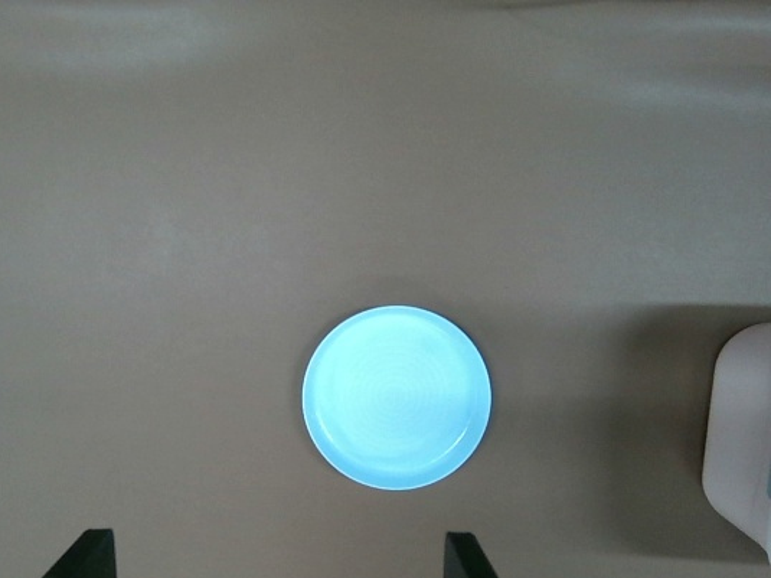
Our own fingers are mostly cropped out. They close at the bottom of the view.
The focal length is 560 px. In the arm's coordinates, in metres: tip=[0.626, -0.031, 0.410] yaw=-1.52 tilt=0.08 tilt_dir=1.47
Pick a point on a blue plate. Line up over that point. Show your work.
Blue plate: pixel (398, 395)
Where the gripper would land: (337, 382)
Gap right in the image ≈ 0.061 m
Gap up in the image ≈ -0.015 m
Image right, in the arm's axes = (cos(yaw), sin(yaw)) = (cos(-1.52), sin(-1.52)) = (0.051, -0.999)
Image up, in the arm's axes = (-sin(yaw), cos(yaw)) = (0.999, 0.051)
Move = gap right × image right + gap up × image up = 0.061 × (0.051, -0.999) + (-0.015) × (0.999, 0.051) = (-0.012, -0.062) m
New position = tip + move = (0.626, -0.031) + (-0.012, -0.062) = (0.614, -0.093) m
Length of the move = √((-0.012)² + (-0.062)²) = 0.063 m
Lined up before moving (within 0.02 m)? 0.063 ≥ 0.02, so no
